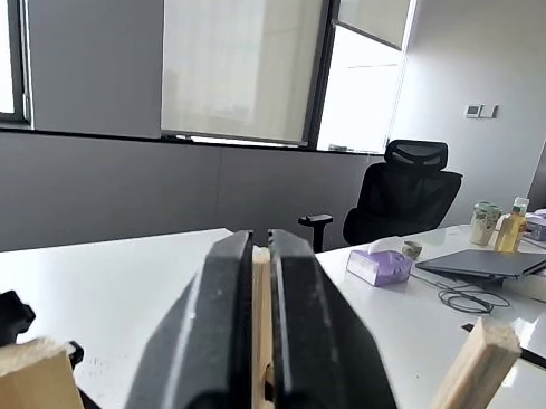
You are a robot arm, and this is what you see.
Input: Would you say the tissue box at (380, 268) is wider than 190 mm?
Output: No
Input: So how long's the tissue box at (380, 268), in millimeters?
Output: 146 mm
Input: How far is the tissue box at (380, 268) from me, looking through this camera, in millimeters?
Output: 783 mm
